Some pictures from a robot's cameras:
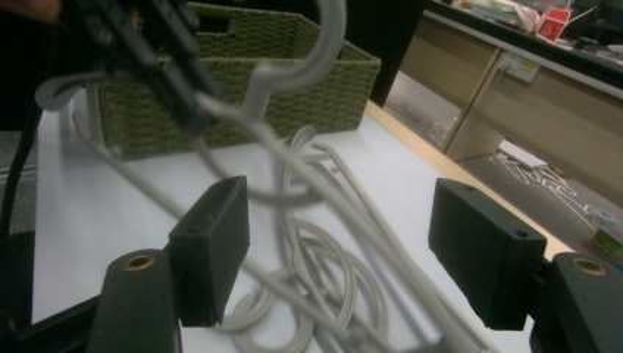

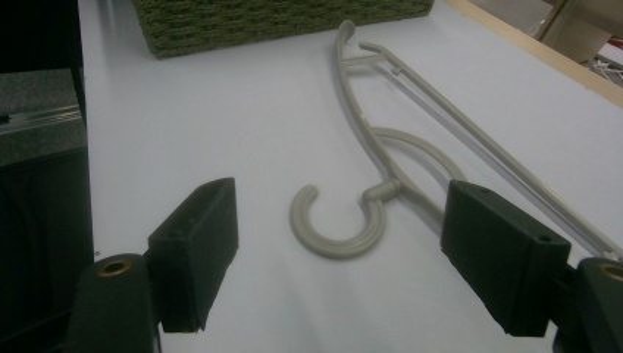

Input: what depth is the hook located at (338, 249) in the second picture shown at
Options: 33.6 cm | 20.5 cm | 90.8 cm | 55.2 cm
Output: 20.5 cm
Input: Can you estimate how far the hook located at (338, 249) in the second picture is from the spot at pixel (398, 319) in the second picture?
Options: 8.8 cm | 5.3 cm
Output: 5.3 cm
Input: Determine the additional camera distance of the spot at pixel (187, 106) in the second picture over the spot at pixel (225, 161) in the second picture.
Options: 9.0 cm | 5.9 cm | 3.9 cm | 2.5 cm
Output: 3.9 cm
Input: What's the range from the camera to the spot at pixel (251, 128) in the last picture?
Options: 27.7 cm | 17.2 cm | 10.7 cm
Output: 27.7 cm
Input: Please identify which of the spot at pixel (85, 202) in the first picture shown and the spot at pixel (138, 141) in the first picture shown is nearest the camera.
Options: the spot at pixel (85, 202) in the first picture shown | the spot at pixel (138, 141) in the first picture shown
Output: the spot at pixel (85, 202) in the first picture shown
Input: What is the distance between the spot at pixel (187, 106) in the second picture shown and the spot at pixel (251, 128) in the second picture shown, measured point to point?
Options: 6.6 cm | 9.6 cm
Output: 6.6 cm
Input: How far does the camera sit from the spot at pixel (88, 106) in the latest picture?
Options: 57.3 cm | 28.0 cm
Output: 28.0 cm
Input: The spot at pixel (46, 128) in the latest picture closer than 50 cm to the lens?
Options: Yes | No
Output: No
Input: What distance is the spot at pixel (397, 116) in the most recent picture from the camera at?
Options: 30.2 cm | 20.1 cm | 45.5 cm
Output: 30.2 cm
